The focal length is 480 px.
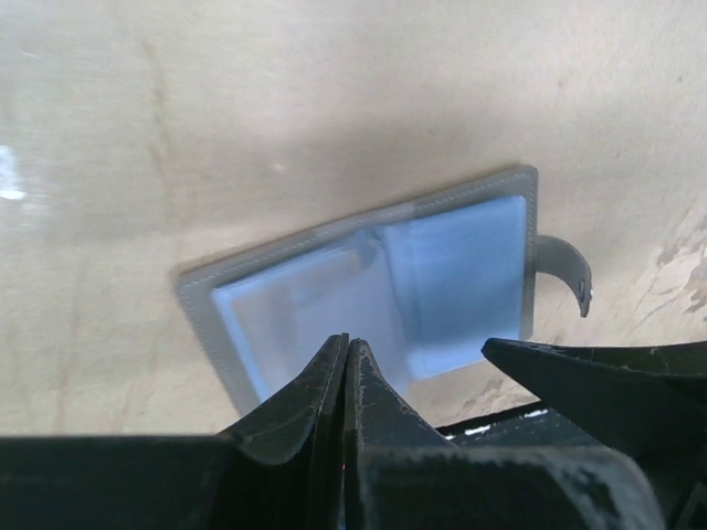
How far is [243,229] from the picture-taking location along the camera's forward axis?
0.185 metres

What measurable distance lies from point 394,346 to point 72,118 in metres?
0.162

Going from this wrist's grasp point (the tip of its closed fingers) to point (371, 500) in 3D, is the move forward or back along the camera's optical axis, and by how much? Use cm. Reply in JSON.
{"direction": "back", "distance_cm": 11.6}

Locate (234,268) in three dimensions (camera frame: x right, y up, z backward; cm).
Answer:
(-4.7, -0.2, -19.2)

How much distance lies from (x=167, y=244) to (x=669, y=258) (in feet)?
0.921

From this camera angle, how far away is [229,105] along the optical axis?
6.34 inches

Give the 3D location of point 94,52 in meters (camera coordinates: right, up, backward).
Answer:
(-0.076, 0.063, -0.143)

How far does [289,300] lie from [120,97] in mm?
98

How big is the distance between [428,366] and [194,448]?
0.220 meters

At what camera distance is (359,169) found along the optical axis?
0.614ft

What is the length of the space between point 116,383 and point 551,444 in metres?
0.294

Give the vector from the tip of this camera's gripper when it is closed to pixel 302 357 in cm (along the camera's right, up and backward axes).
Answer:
(-2.3, -1.8, -7.7)

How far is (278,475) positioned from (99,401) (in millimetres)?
195

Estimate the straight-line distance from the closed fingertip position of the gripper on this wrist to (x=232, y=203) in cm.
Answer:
7.2

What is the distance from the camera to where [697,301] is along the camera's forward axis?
0.315 m

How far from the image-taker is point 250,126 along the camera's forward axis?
166mm

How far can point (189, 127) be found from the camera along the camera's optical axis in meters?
0.161

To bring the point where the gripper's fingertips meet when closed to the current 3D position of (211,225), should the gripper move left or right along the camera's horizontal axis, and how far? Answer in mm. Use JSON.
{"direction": "left", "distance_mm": 52}

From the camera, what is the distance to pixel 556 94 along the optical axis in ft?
0.646

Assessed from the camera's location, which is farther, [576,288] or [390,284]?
[576,288]

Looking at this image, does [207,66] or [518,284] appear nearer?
[207,66]

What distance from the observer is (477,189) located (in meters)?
0.206

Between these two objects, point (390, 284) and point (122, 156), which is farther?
point (390, 284)

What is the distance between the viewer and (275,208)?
185 millimetres

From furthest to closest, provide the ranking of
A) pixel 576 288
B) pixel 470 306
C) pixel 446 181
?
1. pixel 576 288
2. pixel 470 306
3. pixel 446 181

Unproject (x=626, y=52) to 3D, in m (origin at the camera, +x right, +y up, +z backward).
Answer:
(0.117, 0.091, -0.197)

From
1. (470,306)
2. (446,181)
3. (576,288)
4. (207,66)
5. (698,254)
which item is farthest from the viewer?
(698,254)
